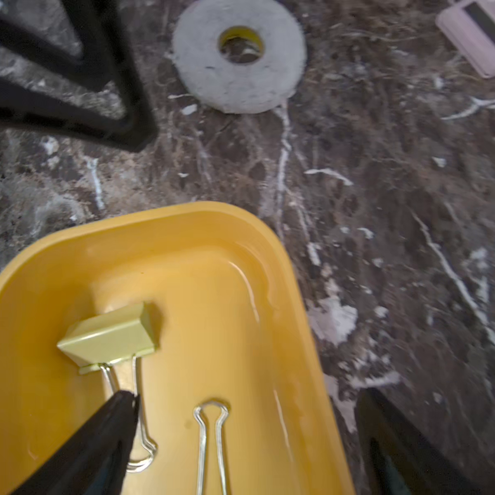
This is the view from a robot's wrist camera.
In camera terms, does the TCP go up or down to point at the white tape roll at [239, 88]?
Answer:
Up
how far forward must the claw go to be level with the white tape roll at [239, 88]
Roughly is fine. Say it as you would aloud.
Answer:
Twenty-one centimetres
